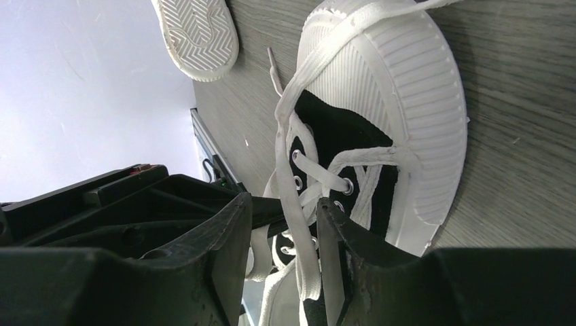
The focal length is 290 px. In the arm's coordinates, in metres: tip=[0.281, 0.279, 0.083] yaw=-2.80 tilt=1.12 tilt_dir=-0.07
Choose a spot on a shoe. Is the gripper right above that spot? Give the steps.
Shoe: at (197, 24)
Where the gripper would land: (294, 194)
Offset right in the image: about -0.242 m
Offset up in the image: about 0.066 m
Image right, in the arm's axes = (cos(yaw), sin(yaw)) = (cos(-2.80), sin(-2.80)) = (-0.942, -0.335)
Image up, in the arm's axes = (-sin(yaw), cos(yaw)) = (0.335, -0.942)
Move = offset right * image right + offset up * image up = -0.242 * (-0.942, -0.335) + 0.066 * (0.335, -0.942) = (0.250, 0.019) m
Target = tip + move = (0.281, 0.279) + (0.250, 0.019) = (0.531, 0.298) m
Distance to move = sqrt(0.250^2 + 0.019^2) = 0.251 m
Lined up (within 0.02 m)? 0.251 >= 0.02, so no
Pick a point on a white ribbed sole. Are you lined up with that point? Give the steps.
White ribbed sole: at (390, 77)
Where the gripper would land: (294, 194)
Offset right in the image: about 0.027 m
Offset up in the image: about 0.062 m
Image right, in the arm's axes = (cos(yaw), sin(yaw)) = (cos(-2.80), sin(-2.80)) = (-0.942, -0.335)
Image up, in the arm's axes = (-sin(yaw), cos(yaw)) = (0.335, -0.942)
Move = offset right * image right + offset up * image up = 0.027 * (-0.942, -0.335) + 0.062 * (0.335, -0.942) = (-0.005, -0.067) m
Target = tip + move = (0.281, 0.279) + (-0.005, -0.067) = (0.276, 0.212) m
Distance to move = sqrt((-0.005)^2 + (-0.067)^2) = 0.067 m
Lined up (within 0.02 m)? 0.067 >= 0.02, so no
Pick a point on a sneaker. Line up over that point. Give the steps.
Sneaker: at (371, 109)
Where the gripper would land: (294, 194)
Offset right in the image: about 0.022 m
Offset up in the image: about 0.050 m
Image right, in the arm's axes = (cos(yaw), sin(yaw)) = (cos(-2.80), sin(-2.80)) = (-0.942, -0.335)
Image up, in the arm's axes = (-sin(yaw), cos(yaw)) = (0.335, -0.942)
Move = offset right * image right + offset up * image up = 0.022 * (-0.942, -0.335) + 0.050 * (0.335, -0.942) = (-0.004, -0.054) m
Target = tip + move = (0.281, 0.279) + (-0.004, -0.054) = (0.277, 0.225) m
Distance to move = sqrt((-0.004)^2 + (-0.054)^2) = 0.054 m
Lined up before moving (within 0.02 m)? 0.054 >= 0.02, so no
